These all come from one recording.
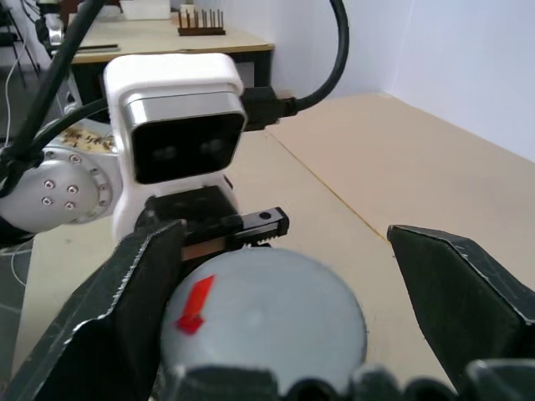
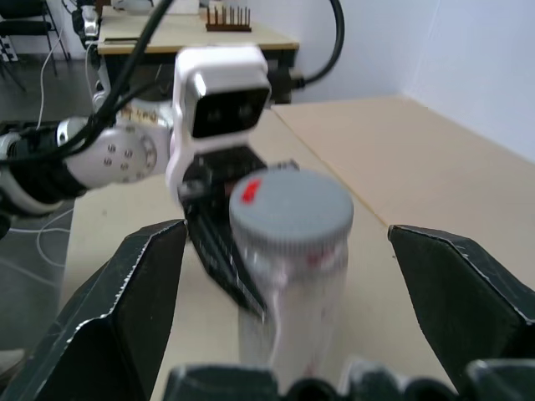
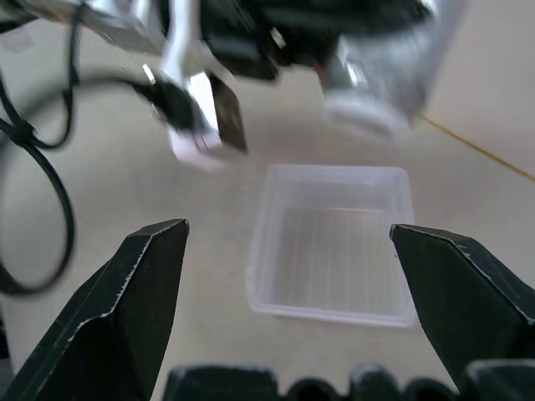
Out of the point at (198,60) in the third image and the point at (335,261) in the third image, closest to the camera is the point at (198,60) in the third image.
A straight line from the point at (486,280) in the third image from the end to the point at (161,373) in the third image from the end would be 7cm long.
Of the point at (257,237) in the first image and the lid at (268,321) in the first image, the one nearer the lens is the lid at (268,321) in the first image.
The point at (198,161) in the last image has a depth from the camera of 17cm.
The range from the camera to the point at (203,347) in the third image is 21cm.
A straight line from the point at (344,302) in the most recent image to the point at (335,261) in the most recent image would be 3cm long.
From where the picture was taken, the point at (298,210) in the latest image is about 27cm away.
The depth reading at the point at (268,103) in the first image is 15cm.
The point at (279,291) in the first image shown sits 8cm from the camera.
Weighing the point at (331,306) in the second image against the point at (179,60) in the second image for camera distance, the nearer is the point at (331,306) in the second image.
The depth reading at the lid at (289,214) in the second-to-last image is 11cm.
